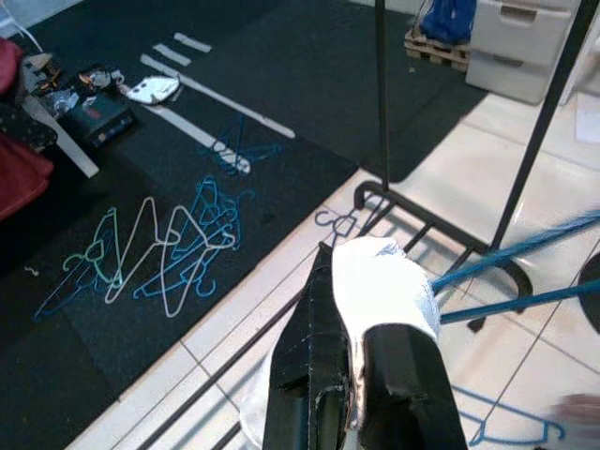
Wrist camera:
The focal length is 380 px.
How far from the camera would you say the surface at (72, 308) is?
99.4 centimetres
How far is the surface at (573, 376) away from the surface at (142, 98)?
159.4 centimetres
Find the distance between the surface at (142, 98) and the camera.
150.0 centimetres
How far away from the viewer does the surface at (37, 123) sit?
93.0 centimetres
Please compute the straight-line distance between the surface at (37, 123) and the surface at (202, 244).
49.6 centimetres
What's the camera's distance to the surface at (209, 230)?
108.1 centimetres
